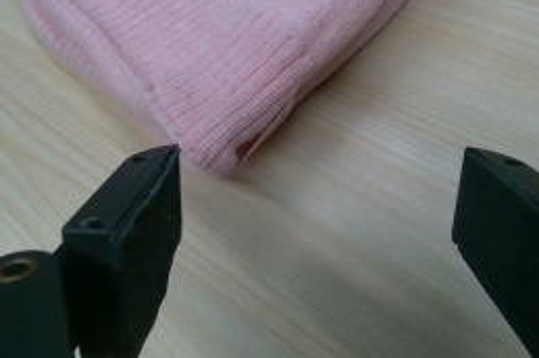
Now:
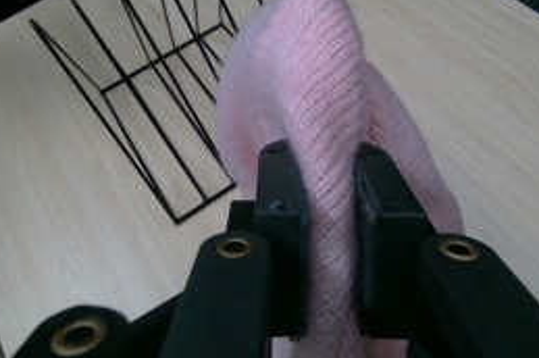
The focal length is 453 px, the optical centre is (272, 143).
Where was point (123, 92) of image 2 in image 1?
out of view
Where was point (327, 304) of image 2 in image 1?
moved
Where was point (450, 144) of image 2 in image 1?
out of view
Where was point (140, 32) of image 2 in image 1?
out of view
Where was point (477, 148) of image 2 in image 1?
out of view
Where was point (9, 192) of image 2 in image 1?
out of view
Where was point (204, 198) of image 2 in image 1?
out of view
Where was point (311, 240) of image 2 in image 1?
on the gripper
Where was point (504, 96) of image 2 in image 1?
out of view
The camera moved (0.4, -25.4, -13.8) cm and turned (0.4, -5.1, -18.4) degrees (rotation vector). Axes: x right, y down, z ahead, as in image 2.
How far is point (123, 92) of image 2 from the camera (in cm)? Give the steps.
In image 1: out of view, so can't triangulate
Depth ≈ 49.3 cm
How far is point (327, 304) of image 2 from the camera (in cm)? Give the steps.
In image 1: it moved, so can't triangulate
Depth ≈ 8.3 cm
